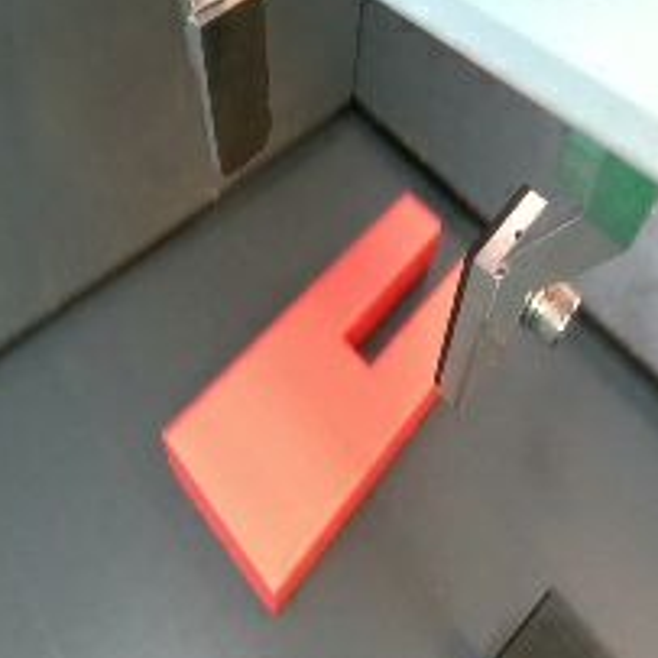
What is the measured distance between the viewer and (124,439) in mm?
212

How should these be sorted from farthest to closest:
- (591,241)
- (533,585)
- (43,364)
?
(43,364) → (533,585) → (591,241)

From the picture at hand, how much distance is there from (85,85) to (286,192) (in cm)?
10.8

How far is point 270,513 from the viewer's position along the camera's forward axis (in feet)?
0.590

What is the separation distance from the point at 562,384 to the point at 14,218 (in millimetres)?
258

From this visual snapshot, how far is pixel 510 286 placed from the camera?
0.331ft

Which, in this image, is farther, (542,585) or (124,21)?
(124,21)

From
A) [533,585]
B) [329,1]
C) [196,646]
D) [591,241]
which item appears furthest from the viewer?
[329,1]

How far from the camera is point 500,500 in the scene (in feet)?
0.712

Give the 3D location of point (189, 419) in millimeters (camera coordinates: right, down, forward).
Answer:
(-54, 26, 193)

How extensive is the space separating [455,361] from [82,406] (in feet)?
0.561

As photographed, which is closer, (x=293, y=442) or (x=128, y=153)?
(x=293, y=442)

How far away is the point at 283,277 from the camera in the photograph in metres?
0.260

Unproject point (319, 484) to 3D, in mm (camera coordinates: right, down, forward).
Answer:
(-4, 43, 186)

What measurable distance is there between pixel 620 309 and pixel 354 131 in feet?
0.545

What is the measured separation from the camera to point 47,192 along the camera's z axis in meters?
0.223

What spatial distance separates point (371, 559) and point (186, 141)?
0.579 ft

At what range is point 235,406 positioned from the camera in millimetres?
197

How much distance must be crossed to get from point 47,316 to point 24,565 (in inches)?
3.35

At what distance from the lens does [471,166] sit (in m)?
0.283

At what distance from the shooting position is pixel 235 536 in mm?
175

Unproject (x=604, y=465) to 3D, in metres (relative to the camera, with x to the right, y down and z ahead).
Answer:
(0.124, 0.046, 0.229)
